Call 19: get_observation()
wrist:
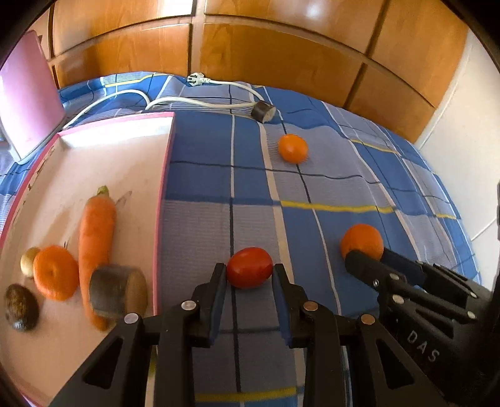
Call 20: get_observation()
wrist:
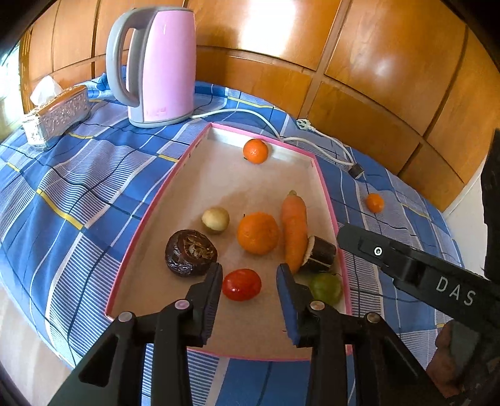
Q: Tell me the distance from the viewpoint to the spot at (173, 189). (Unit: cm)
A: 19.5 centimeters from the camera.
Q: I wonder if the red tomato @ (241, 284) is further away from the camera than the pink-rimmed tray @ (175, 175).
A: no
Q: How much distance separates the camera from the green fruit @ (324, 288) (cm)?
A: Around 14.9 centimeters.
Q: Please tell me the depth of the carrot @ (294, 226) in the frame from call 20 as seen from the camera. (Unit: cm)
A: I'd say 19.0 centimeters.
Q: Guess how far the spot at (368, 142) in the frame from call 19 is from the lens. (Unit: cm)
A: About 30.1 centimeters.
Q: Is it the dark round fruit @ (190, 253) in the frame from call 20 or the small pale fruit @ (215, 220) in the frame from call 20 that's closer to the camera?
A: That would be the dark round fruit.
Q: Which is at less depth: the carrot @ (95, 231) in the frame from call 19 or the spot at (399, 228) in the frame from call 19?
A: That would be the carrot @ (95, 231) in the frame from call 19.
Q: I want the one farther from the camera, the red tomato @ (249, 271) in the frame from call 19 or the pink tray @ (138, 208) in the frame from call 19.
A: The farther one is the pink tray.
